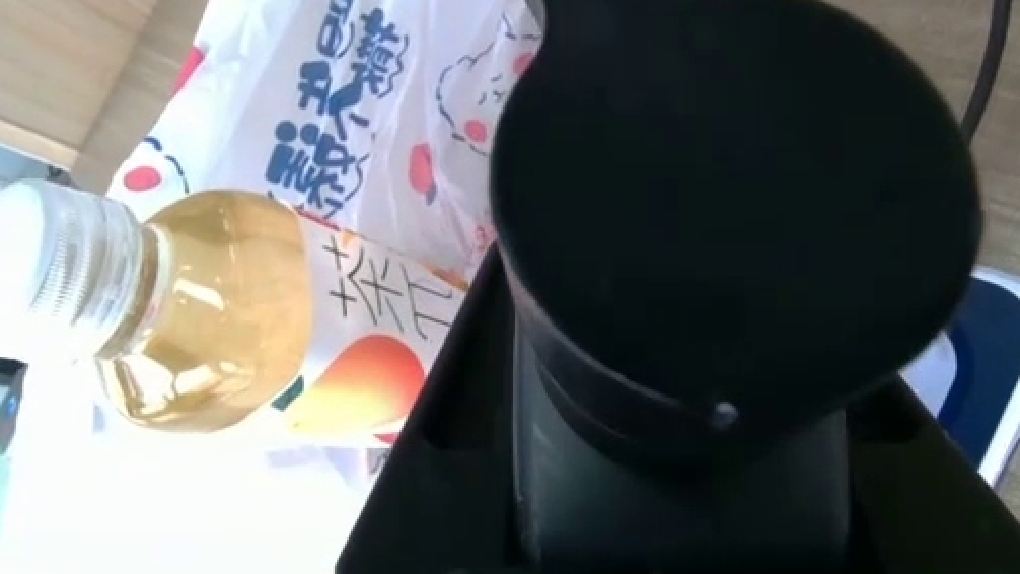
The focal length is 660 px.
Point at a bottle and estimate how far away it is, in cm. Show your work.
Location: (250, 321)
Edges: (146, 425), (245, 194)
Apparent span = sqrt((245 - 146)^2 + (425 - 194)^2) = 251 px
Actual span ≈ 6.5 cm
Distance = focal length * actual span / apparent span = 660 * 6.5 / 251 = 17.1 cm
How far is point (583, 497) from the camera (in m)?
0.068
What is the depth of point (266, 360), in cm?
17.1
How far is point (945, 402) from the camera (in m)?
0.167
